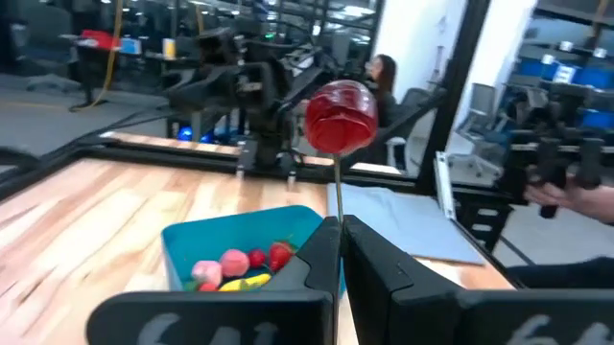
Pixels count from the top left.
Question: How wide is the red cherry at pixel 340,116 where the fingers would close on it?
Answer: About 23 mm

